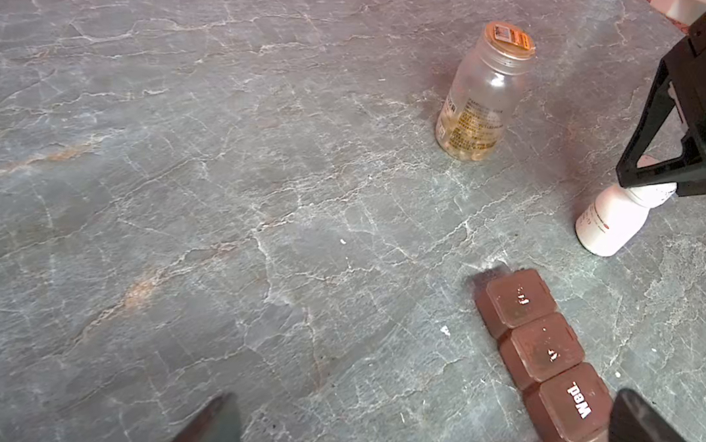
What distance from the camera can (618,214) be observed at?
28.2 cm

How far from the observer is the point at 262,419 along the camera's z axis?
0.229 meters

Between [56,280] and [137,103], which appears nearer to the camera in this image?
[56,280]

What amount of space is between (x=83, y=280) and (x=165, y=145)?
0.091 metres

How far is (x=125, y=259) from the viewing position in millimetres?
261

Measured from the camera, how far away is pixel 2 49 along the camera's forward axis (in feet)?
1.070

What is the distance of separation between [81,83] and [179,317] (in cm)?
17.7

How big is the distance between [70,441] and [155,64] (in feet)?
0.757

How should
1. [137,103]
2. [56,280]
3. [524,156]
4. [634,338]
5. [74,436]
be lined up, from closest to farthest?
[74,436] → [56,280] → [634,338] → [137,103] → [524,156]

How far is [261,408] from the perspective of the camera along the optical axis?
0.759ft

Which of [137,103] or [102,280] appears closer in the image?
[102,280]

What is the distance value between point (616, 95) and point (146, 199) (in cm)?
45.4

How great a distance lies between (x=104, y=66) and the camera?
0.334 metres

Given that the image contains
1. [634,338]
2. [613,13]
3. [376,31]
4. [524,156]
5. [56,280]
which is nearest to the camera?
[56,280]

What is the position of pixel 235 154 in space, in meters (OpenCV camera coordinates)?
(-0.076, -0.043, 0.310)

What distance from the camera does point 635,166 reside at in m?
0.251

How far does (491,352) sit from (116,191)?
0.234m

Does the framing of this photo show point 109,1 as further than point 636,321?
Yes

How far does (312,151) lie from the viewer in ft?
1.057

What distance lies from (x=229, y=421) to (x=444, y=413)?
0.167 metres

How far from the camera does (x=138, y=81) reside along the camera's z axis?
33.1cm

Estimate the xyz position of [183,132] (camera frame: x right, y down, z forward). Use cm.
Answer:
(-10.9, -5.7, 31.4)

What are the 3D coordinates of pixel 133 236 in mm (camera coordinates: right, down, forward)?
(-116, 6, 268)
